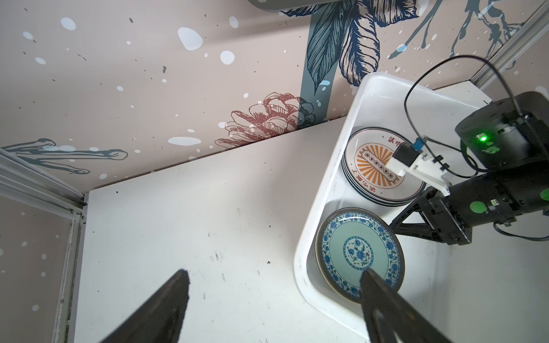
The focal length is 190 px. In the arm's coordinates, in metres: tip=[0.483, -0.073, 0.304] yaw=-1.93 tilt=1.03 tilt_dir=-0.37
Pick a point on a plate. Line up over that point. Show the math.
Plate: at (357, 244)
Going straight down, the gripper lands at: (269, 294)
Gap right in the image ~ 0.166 m
Gap up in the image ~ 0.072 m
Image right, in the arm's axes = (cos(yaw), sin(yaw)) = (cos(-1.93), sin(-1.93)) = (-0.352, -0.936)
Image up, in the arm's axes = (-sin(yaw), cos(yaw)) = (0.936, -0.352)
Move = gap right * image right + gap up * image up = 0.166 * (-0.352, -0.936) + 0.072 * (0.936, -0.352) = (0.009, -0.181) m
New position = tip + move = (0.483, -0.073) + (0.009, -0.181) = (0.492, -0.254) m
Distance to move = sqrt(0.009**2 + (-0.181)**2) = 0.181 m
Lined up to begin with (within 0.02 m)? 0.181 >= 0.02, so no
